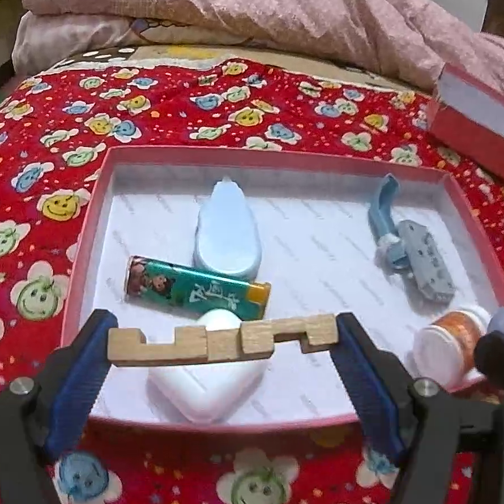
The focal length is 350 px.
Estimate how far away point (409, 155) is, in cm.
32.7
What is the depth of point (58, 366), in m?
0.082
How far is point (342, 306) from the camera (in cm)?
20.4
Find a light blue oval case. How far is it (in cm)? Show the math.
Location: (227, 242)
Edges: (198, 223), (258, 232)
Apparent size = sqrt((258 - 198)^2 + (232 - 223)^2) = 61 px
Real size: about 3.8 cm
Distance from the camera = focal length * real size / apparent size = 350 * 3.8 / 61 = 21.8 cm
